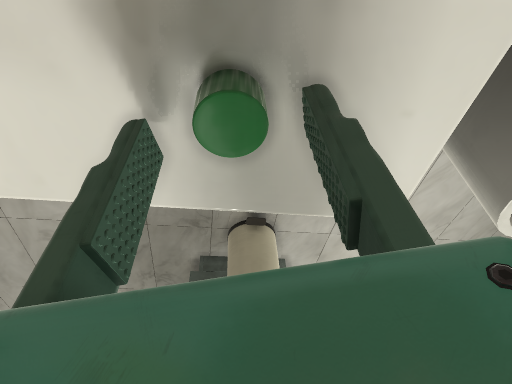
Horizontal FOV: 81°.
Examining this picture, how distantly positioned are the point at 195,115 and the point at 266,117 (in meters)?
0.031

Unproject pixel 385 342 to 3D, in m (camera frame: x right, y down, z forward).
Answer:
(0.017, 0.020, 0.039)

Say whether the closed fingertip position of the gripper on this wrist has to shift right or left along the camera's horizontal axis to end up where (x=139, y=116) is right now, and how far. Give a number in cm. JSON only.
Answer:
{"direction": "left", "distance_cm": 4.6}

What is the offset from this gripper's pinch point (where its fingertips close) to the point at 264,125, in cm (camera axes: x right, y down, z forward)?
(1.7, 0.5, -0.8)

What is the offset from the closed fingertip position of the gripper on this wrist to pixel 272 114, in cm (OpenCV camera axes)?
(2.2, -0.5, 1.5)

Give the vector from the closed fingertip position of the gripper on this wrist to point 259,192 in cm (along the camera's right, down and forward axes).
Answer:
(1.5, 3.5, 5.2)

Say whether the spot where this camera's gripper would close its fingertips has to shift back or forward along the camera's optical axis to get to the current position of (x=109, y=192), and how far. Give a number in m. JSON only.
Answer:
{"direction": "back", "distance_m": 0.046}

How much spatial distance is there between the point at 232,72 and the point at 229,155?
38mm

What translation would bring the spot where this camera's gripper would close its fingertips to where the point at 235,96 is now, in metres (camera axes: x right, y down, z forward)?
(0.005, -0.004, -0.018)

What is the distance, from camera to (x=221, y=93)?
122 millimetres

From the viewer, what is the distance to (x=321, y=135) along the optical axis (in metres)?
0.099

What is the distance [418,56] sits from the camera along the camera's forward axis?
0.460 ft

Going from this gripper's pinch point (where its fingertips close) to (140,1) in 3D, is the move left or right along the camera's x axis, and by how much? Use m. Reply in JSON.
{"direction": "left", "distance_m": 0.033}

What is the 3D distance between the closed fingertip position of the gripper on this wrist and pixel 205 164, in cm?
4.3

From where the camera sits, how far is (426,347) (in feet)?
0.124

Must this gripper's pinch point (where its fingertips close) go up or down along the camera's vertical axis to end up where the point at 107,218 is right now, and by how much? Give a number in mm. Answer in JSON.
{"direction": "down", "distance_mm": 43}

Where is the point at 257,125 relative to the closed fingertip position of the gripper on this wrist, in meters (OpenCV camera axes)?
(0.014, 0.005, -0.008)

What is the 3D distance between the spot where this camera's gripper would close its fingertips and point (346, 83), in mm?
61

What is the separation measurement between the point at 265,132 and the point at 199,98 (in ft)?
0.107

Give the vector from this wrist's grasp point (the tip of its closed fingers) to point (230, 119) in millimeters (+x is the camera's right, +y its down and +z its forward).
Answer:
(2, 3, -11)
